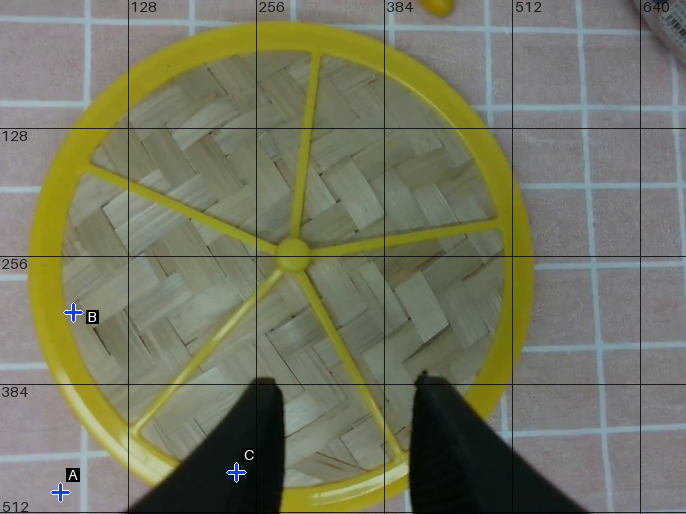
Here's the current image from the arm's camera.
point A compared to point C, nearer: point C
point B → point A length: 76 millimetres
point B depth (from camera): 257 millimetres
